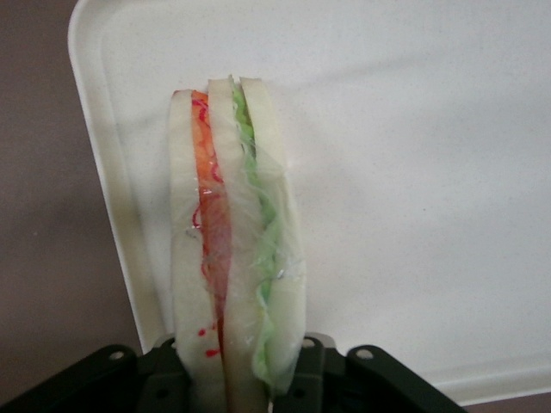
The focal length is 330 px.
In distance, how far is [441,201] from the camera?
0.197 m

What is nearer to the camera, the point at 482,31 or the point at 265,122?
the point at 265,122

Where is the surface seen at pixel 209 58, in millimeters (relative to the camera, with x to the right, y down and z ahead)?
(-36, -80, 174)

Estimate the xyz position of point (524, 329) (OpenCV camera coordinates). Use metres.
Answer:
(0.162, 0.077, 0.218)

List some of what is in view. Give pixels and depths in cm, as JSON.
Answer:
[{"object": "sandwich", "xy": [233, 249], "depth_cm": 11.0}, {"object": "tray", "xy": [413, 173], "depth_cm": 19.3}]

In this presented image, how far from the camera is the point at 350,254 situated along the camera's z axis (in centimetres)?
20.0

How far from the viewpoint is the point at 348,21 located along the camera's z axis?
0.571 feet

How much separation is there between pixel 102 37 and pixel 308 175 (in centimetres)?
12.8

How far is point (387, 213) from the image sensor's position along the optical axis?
0.197m

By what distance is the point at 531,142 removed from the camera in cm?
19.3

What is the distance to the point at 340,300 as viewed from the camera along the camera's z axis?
0.206 meters

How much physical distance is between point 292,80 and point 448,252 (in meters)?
0.138

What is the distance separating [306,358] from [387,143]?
12.9cm

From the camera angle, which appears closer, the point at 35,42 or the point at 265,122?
the point at 265,122

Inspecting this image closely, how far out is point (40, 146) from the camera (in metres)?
0.180

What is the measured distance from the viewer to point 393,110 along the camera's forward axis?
18.5cm

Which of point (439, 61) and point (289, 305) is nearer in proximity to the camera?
point (289, 305)

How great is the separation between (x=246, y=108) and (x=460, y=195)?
137 mm
